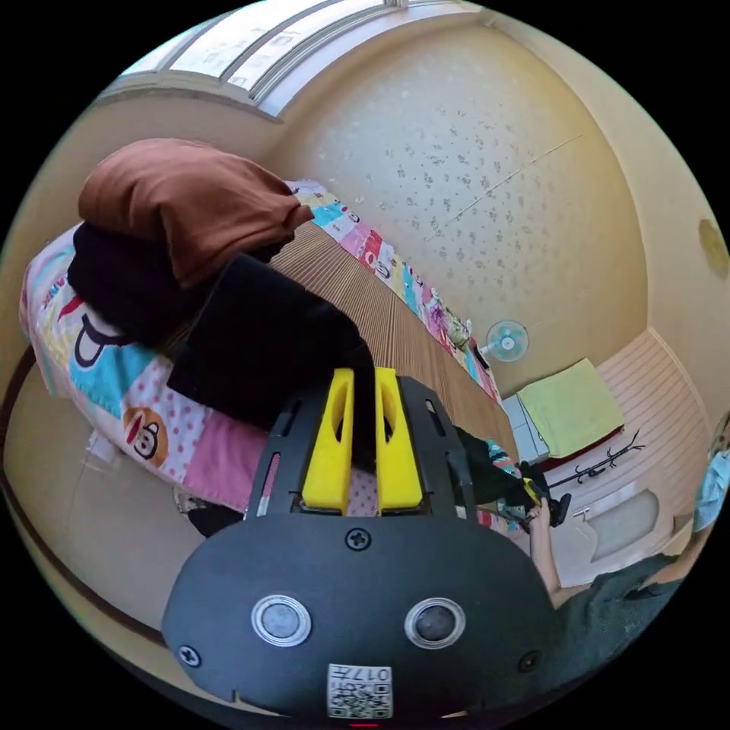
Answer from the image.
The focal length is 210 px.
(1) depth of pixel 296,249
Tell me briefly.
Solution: Looking through the camera, pixel 296,249 is about 62 centimetres away.
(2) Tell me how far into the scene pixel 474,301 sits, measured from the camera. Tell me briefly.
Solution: The image puts pixel 474,301 at a depth of 175 centimetres.
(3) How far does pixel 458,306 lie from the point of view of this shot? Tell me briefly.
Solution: The z-distance from the camera to pixel 458,306 is 181 centimetres.
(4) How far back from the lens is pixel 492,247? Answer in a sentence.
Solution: In this image, the depth of pixel 492,247 is roughly 139 centimetres.
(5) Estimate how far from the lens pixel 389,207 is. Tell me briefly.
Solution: The image puts pixel 389,207 at a depth of 131 centimetres.
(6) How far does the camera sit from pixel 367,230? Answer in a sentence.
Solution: Relative to the camera, pixel 367,230 sits at a depth of 135 centimetres.
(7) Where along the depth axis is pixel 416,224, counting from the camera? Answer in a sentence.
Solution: From the viewpoint of this photo, pixel 416,224 is 139 centimetres away.
